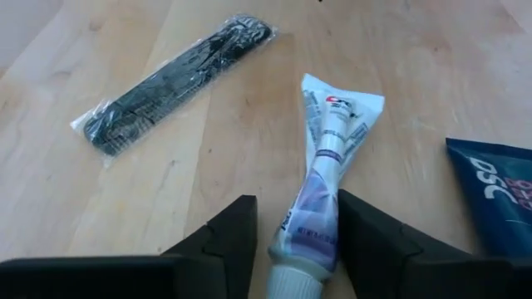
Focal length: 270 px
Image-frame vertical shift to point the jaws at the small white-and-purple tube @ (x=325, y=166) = up
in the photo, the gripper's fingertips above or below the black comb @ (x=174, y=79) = below
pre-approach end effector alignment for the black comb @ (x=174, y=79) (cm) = 6 to the left, 4 up
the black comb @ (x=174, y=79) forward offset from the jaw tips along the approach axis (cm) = 6
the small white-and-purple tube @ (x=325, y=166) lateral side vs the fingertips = right
